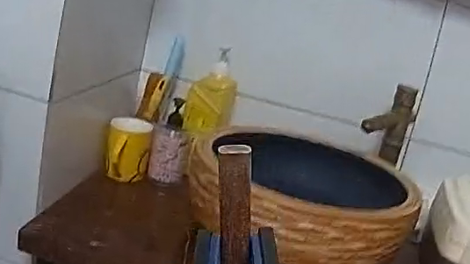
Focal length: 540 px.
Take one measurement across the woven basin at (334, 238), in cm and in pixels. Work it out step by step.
True size ≈ 33.8 cm
Opposite edges: (189, 171), (403, 242)
Size in the image = sqrt((403 - 189)^2 + (242 - 171)^2) = 225 px
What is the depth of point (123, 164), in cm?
100.1
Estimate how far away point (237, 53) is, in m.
1.112
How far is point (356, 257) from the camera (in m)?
0.725
